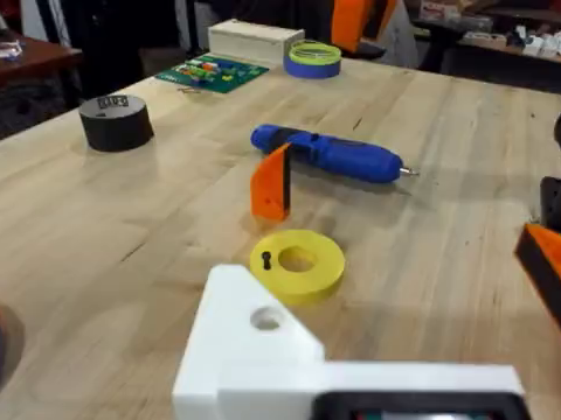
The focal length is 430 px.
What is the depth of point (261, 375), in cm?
10.3
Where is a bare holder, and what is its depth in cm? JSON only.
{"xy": [249, 338], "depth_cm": 12.3}
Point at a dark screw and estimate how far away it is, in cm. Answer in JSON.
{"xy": [265, 259], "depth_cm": 38.3}
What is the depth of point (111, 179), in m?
0.523
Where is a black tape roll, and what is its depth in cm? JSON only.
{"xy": [115, 121], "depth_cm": 55.7}
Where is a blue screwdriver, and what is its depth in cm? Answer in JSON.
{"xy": [331, 152], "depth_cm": 53.5}
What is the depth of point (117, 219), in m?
0.458
